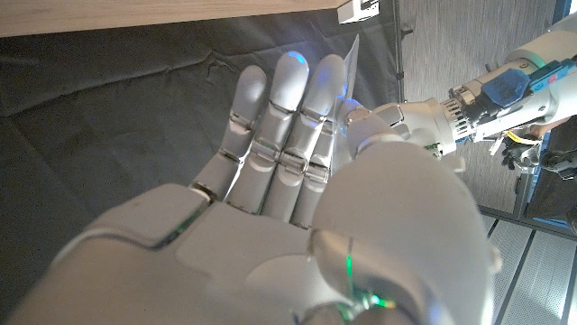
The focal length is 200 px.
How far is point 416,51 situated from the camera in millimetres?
1788

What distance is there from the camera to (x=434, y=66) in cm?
173.1

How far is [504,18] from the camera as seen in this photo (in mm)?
1352

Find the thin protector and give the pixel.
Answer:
[350,61]

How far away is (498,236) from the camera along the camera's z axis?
5.184 ft

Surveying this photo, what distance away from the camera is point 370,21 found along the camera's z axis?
81.5 centimetres

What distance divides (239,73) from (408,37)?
1892 mm

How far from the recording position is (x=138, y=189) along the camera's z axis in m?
0.476

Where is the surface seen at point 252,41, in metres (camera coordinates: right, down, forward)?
(-0.115, -0.348, 0.587)

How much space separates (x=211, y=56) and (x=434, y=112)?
20.62 inches

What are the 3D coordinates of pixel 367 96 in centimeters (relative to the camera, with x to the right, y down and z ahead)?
(32.8, -29.5, 87.2)

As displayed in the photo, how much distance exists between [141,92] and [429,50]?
2.117m

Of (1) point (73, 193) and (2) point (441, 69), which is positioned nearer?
(1) point (73, 193)

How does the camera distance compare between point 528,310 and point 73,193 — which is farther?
point 528,310

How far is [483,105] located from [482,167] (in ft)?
7.011

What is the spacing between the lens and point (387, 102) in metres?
0.953

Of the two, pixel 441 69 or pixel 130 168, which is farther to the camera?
pixel 441 69

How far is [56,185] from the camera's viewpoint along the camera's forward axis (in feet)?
1.319
